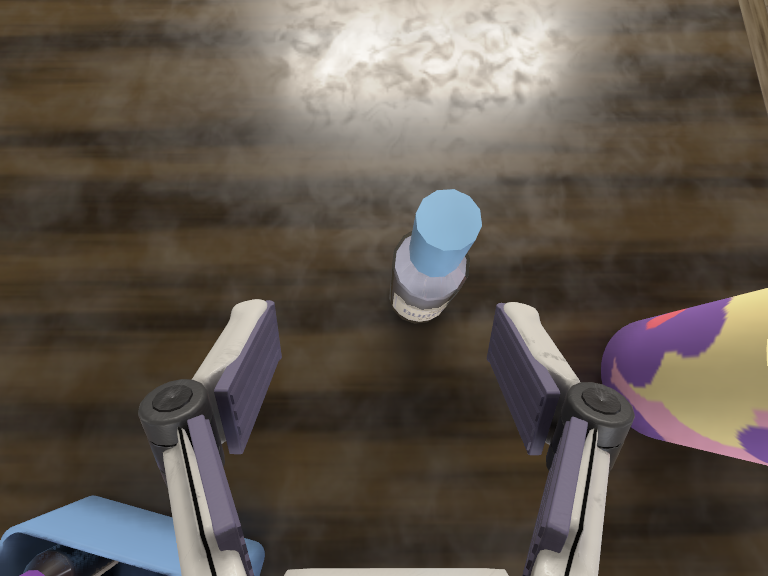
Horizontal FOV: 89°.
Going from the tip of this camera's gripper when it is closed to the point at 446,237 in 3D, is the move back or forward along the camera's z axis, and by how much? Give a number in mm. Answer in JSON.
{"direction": "forward", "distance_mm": 45}

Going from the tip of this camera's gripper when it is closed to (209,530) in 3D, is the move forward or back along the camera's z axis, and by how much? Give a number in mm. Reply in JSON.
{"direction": "back", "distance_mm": 67}

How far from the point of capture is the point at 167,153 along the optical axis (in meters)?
0.379

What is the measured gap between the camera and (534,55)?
0.405m

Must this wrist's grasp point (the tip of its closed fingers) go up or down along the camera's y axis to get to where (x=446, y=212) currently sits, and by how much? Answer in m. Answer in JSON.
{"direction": "up", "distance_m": 0.054}

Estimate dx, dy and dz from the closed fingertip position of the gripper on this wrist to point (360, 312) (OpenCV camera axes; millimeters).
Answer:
(-21, 3, 209)

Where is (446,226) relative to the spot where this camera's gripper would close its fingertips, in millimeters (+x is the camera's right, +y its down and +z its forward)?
(28, -47, 46)

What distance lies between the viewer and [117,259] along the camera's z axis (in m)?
0.354

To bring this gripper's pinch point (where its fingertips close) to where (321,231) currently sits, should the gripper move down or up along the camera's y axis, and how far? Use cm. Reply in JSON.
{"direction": "up", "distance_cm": 7.1}

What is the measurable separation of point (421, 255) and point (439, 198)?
31 mm

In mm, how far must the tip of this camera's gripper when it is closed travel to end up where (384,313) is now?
209

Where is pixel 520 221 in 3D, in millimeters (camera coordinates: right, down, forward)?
(126, -62, 364)

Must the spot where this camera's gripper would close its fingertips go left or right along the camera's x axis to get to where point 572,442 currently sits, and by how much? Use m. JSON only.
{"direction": "right", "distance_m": 0.040}

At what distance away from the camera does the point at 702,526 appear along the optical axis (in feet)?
1.004

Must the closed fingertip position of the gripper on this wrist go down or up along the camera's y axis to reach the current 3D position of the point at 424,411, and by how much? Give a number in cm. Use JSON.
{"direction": "down", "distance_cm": 8.4}

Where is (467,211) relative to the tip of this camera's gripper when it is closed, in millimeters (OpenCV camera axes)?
(38, -54, 48)

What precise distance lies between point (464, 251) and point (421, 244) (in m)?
0.021

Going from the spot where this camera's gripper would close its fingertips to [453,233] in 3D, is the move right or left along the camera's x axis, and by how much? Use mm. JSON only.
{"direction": "right", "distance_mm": 31}

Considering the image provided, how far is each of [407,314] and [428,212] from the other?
0.137m

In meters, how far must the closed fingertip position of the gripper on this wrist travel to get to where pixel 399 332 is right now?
0.206
